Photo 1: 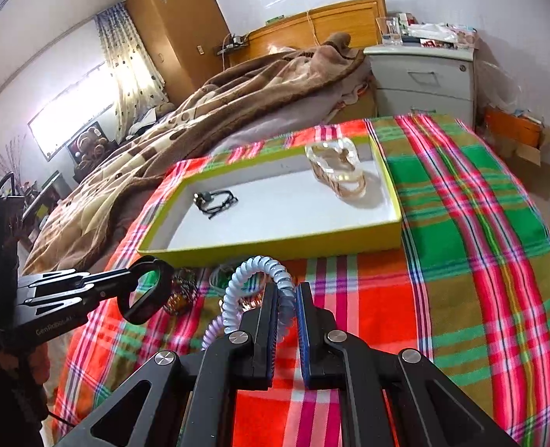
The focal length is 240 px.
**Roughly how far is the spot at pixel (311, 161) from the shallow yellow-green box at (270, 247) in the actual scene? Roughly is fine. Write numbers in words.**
one hundred fifteen millimetres

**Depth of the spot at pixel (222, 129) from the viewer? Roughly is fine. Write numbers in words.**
five hundred ninety-eight millimetres

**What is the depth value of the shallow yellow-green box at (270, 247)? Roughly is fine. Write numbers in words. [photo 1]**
one hundred ninety-eight millimetres

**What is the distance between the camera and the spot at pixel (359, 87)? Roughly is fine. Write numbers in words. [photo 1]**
seven hundred eighty-seven millimetres

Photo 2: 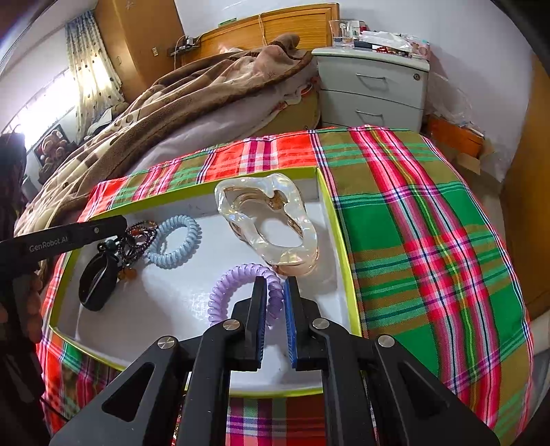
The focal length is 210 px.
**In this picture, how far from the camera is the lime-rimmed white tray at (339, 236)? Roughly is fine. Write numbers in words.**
one hundred eighteen millimetres

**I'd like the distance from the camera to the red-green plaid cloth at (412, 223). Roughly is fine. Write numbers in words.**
one hundred forty-seven millimetres

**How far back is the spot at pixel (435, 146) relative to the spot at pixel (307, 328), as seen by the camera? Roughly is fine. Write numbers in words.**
one hundred thirty-one millimetres

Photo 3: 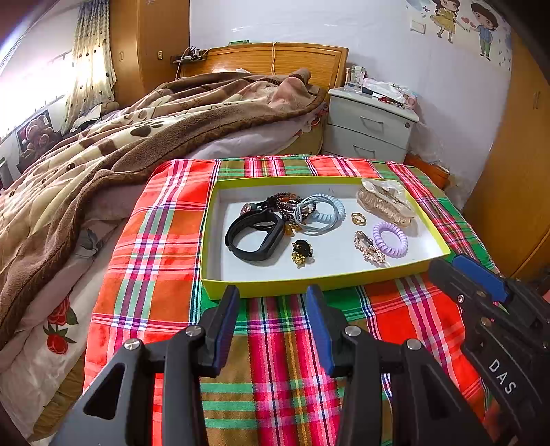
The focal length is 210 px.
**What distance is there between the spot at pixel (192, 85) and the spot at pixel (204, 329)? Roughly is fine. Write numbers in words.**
one thousand four hundred thirty-seven millimetres

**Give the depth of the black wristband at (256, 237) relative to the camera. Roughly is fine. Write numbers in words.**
two hundred thirty-eight millimetres

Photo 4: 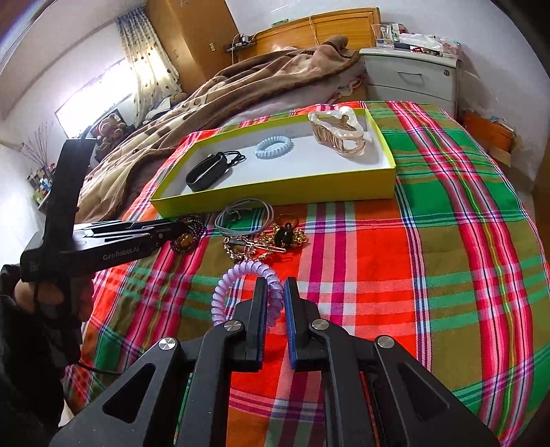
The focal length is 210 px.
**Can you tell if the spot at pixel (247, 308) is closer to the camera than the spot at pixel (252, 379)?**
yes

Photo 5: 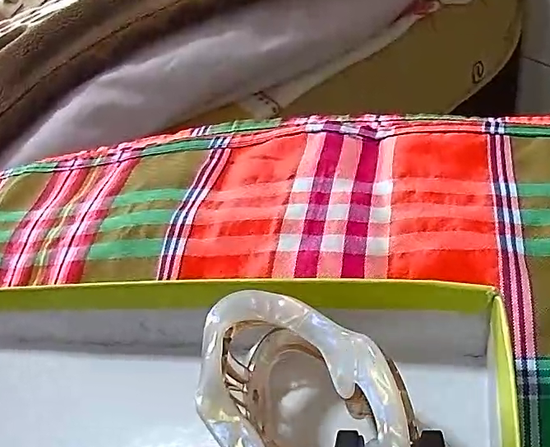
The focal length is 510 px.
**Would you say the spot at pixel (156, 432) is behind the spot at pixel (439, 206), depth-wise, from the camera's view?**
no

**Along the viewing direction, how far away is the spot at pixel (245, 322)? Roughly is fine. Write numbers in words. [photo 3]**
one hundred seventy-three millimetres

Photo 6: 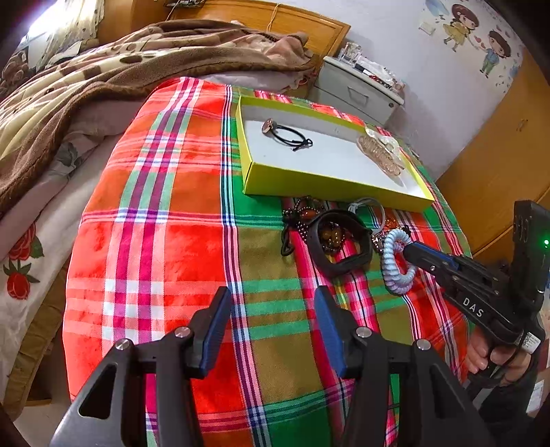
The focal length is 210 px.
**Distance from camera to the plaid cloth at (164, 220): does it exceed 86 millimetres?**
yes

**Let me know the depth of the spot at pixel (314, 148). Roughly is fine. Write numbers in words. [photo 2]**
two hundred twenty-eight millimetres

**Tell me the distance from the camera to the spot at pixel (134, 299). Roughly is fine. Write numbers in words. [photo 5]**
one hundred sixty-seven millimetres

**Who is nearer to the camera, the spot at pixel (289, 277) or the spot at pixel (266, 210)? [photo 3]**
the spot at pixel (289, 277)

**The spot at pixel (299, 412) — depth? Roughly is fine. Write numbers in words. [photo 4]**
eighty-nine millimetres

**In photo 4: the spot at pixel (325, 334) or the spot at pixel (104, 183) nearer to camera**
the spot at pixel (325, 334)

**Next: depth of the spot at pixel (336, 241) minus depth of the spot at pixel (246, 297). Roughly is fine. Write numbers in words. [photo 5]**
fifty-four millimetres

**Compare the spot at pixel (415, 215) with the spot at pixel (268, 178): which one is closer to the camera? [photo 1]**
the spot at pixel (415, 215)

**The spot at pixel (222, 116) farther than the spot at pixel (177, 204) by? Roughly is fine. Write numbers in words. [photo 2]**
two hundred eighty-four millimetres

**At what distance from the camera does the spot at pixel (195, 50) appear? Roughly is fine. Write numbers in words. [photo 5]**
four hundred sixty-five millimetres

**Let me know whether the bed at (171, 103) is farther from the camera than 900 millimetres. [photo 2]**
no

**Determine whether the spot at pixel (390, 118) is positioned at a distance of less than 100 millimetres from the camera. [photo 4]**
no

